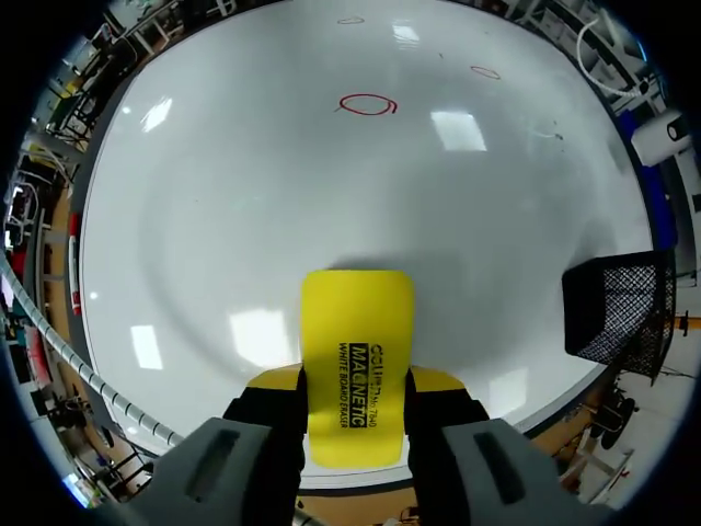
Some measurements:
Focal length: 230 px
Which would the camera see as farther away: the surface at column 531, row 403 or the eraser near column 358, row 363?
the surface at column 531, row 403

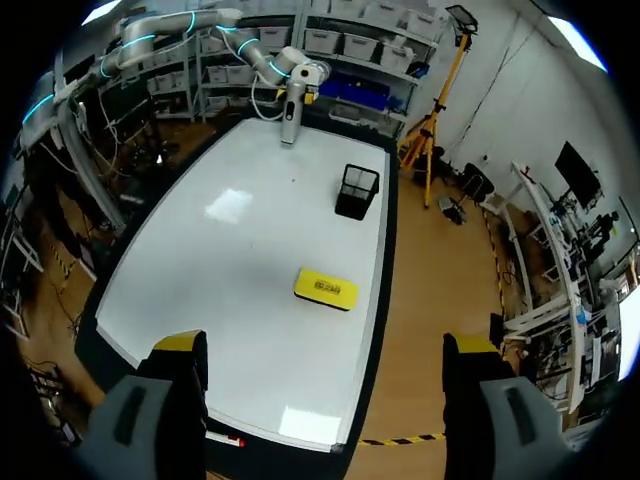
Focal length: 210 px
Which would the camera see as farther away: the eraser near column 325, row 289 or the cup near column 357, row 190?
the cup

